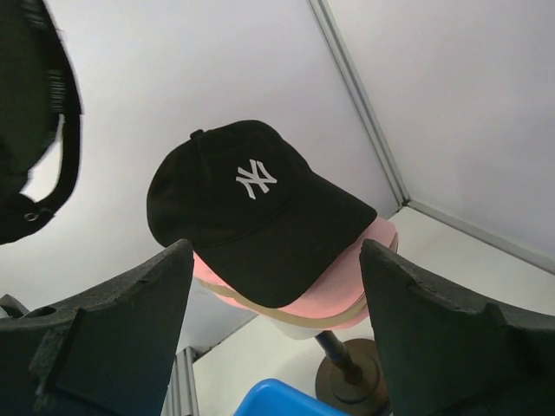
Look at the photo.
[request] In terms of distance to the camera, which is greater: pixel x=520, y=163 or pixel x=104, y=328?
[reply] pixel x=520, y=163
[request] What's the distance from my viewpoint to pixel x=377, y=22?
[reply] 62.9 centimeters
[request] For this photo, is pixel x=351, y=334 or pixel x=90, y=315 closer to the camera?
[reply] pixel x=90, y=315
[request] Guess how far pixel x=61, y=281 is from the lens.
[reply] 76.2 centimeters
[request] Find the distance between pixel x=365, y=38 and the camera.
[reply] 69.3 centimeters
